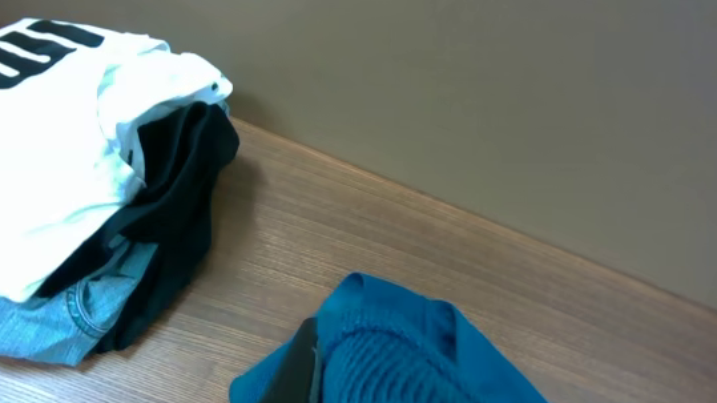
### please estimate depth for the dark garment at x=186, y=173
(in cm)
approximately 33.0 centimetres

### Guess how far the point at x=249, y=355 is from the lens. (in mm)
approximately 384 millimetres

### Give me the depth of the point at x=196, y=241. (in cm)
approximately 41.0 centimetres

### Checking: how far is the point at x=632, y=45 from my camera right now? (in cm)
approximately 35.9 centimetres

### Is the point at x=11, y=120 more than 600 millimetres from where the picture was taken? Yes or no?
no

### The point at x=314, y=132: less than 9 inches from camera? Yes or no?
no

